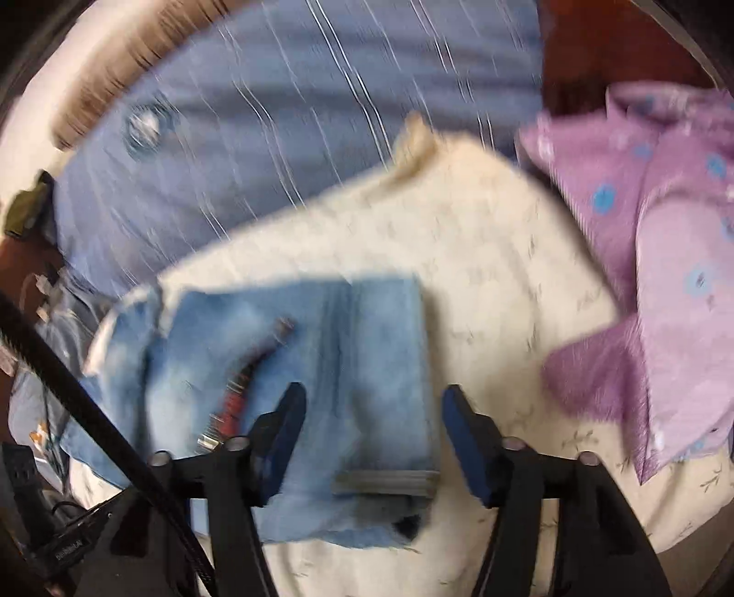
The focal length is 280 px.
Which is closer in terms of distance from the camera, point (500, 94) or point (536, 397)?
point (536, 397)

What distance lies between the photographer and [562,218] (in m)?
0.227

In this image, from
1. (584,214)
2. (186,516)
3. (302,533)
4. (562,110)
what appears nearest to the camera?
(186,516)

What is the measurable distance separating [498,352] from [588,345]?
2.69 inches

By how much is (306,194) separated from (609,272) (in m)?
0.414

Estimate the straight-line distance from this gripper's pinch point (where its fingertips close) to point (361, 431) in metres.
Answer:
0.033

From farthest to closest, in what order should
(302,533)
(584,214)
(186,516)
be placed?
1. (584,214)
2. (302,533)
3. (186,516)

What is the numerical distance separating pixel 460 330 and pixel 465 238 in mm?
107

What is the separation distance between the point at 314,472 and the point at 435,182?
0.334 metres

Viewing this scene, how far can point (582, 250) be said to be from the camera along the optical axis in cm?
20.3

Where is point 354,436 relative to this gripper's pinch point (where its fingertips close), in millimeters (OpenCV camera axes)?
(-11, 31, 15)

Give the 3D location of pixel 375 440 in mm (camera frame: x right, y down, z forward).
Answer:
(2, 68, 141)

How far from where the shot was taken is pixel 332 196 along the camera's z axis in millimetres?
396

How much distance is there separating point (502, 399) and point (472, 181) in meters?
0.258

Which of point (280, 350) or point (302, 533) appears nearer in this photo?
point (302, 533)

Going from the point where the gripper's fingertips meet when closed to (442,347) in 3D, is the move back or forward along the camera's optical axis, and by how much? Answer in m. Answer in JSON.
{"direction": "forward", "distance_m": 0.080}

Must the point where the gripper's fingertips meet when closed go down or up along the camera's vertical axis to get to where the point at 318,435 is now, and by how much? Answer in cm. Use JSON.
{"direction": "down", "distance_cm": 3.1}

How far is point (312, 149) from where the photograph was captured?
37.2cm

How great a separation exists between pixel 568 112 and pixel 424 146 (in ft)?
0.833

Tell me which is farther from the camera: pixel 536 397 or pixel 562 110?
pixel 562 110

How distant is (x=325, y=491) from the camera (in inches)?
4.88

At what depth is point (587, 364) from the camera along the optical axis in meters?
0.140

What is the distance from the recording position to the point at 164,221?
42.0 centimetres

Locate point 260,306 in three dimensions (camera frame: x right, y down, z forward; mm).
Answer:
(-92, -5, 221)

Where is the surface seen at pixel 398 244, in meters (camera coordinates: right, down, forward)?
(0.028, -0.071, 0.289)

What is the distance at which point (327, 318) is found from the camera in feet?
0.615

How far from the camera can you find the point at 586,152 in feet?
0.558
